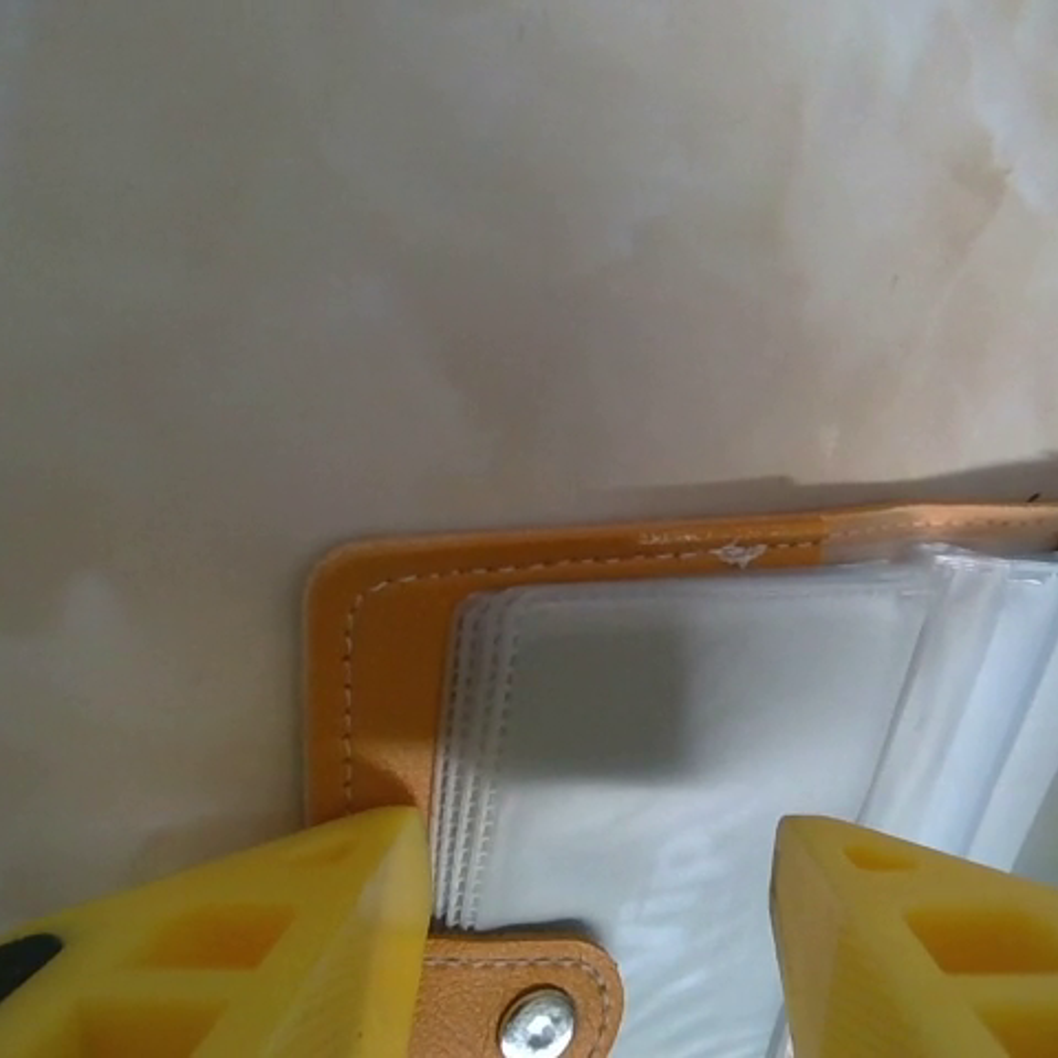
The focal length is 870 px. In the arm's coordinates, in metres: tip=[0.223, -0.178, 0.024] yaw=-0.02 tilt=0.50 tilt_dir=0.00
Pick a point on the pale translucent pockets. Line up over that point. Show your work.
Pale translucent pockets: pixel (673, 728)
Going straight down, the gripper lands at: (574, 816)
Gap right in the picture ≈ 0.012 m
Gap up in the picture ≈ 0.009 m
Picture right, in the arm's axes = (cos(yaw), sin(yaw)) = (cos(-0.02), sin(-0.02)) = (1.000, -0.020)
Picture up, in the arm's axes = (-sin(yaw), cos(yaw)) = (0.020, 1.000)
Move = gap right × picture right + gap up × picture up = 0.012 × (1.000, -0.020) + 0.009 × (0.020, 1.000) = (0.012, 0.009) m
Target = tip + move = (0.223, -0.178) + (0.012, 0.009) = (0.235, -0.169) m
Length of the move = √(0.012² + 0.009²) = 0.015 m
Lined up before the move (within 0.02 m)? 0.015 < 0.02, so yes
